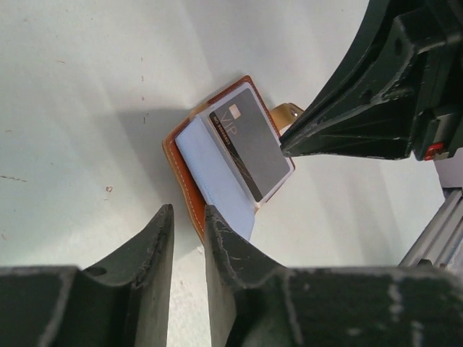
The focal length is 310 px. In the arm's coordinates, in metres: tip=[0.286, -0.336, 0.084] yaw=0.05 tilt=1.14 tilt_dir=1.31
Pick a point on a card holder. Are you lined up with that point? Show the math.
Card holder: pixel (283, 117)
Going straight down, the gripper lands at: (128, 216)
Gap right in the picture ≈ 0.144 m
Gap up in the picture ≈ 0.094 m
Picture right, in the arm's axes = (cos(yaw), sin(yaw)) = (cos(0.05), sin(0.05)) = (0.999, 0.050)
Picture up, in the arm's axes = (-sin(yaw), cos(yaw)) = (-0.050, 0.999)
Move = gap right × picture right + gap up × picture up = 0.144 × (0.999, 0.050) + 0.094 × (-0.050, 0.999) = (0.139, 0.101) m
New position = tip + move = (0.286, -0.336) + (0.139, 0.101) = (0.425, -0.235) m
Length of the move = √(0.139² + 0.101²) = 0.172 m
Lined up (within 0.02 m)? 0.172 ≥ 0.02, so no
